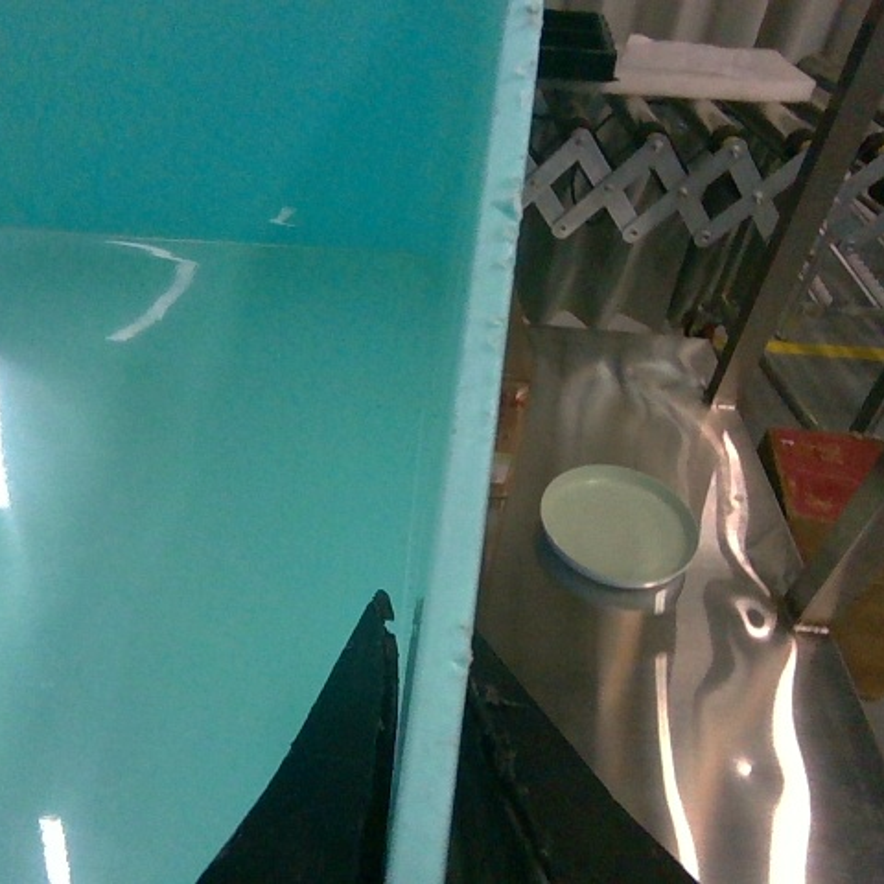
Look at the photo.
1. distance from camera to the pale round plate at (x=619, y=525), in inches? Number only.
36.4
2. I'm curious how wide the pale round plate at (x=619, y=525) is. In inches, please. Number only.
7.5
